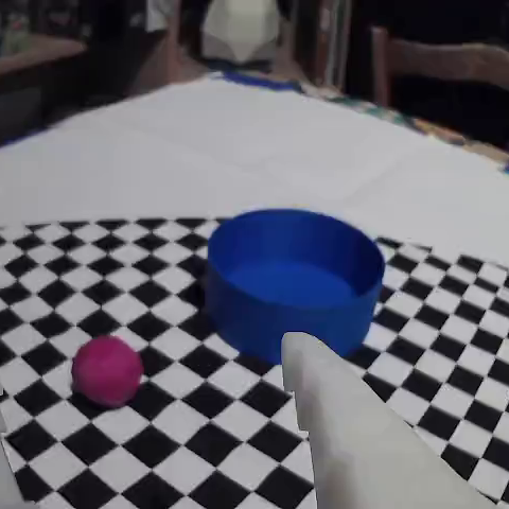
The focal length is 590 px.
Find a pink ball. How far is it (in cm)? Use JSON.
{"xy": [107, 370], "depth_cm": 25.0}
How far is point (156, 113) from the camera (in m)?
0.60
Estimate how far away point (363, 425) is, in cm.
8.5
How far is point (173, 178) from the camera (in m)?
0.47
